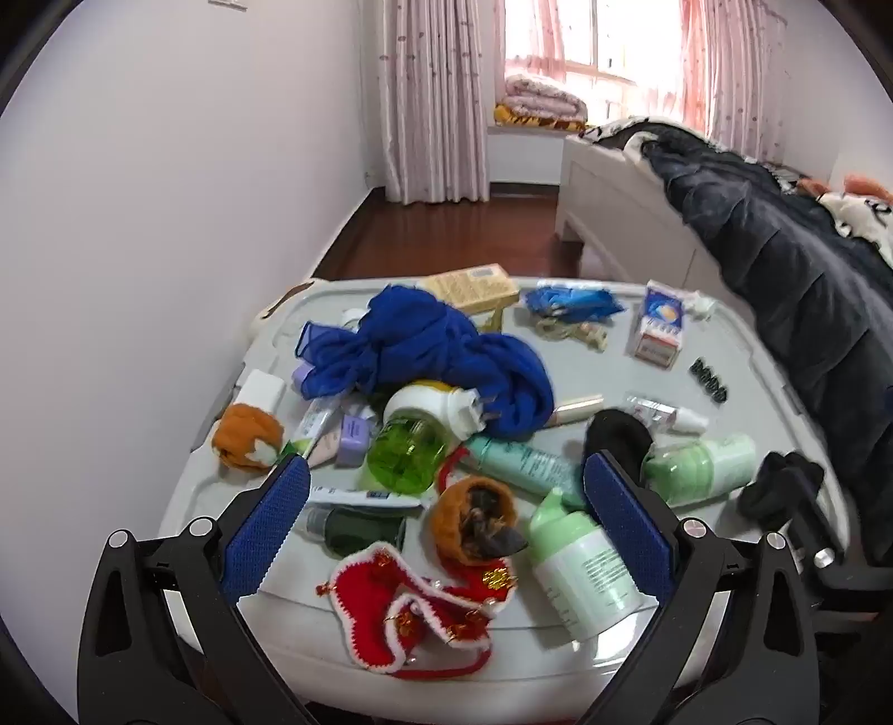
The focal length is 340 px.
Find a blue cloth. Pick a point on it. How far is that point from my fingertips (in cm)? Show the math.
Where the fingertips would meet: pixel (449, 452), depth ~ 13.1 cm
Blue cloth: pixel (411, 336), depth ~ 23.2 cm
Ahead = object depth - fingertip depth = 23.2 - 13.1 = 10.1 cm
Right of the fingertips ~ -2.6 cm
Down from the fingertips ~ -5.3 cm
Total distance = sqrt(ahead**2 + right**2 + down**2) = sqrt(10.1**2 + (-2.6)**2 + (-5.3)**2) = 11.7 cm
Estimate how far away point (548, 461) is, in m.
0.222
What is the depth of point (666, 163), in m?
0.548
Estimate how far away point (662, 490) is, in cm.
19.4
